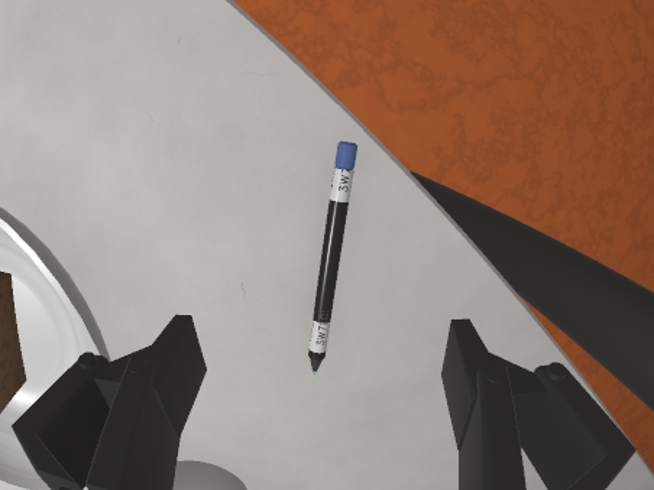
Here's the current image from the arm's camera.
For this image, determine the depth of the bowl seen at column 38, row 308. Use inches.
It's 6.3 in away.
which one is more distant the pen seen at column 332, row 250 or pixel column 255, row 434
Pixel column 255, row 434, by depth.
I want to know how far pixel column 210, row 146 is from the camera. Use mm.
It's roughly 153 mm from the lens.
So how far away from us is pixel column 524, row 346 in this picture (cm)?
I'd estimate 19.6 cm.
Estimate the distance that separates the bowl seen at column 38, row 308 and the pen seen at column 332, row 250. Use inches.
Around 5.6 in.
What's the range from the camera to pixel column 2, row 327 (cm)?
Depth: 14.7 cm.
